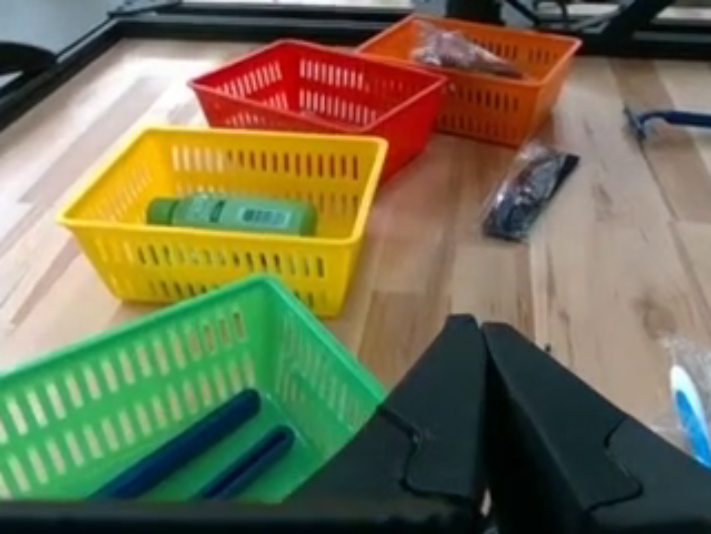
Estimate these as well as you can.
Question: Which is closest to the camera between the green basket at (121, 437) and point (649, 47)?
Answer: green basket at (121, 437)

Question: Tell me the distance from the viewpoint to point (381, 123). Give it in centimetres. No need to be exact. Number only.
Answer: 53

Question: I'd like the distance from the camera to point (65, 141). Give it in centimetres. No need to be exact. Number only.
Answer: 67

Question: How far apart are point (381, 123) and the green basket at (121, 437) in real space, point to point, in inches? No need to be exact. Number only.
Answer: 11

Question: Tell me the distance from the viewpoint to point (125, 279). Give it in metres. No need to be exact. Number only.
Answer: 0.45

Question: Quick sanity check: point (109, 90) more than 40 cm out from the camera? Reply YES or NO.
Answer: YES

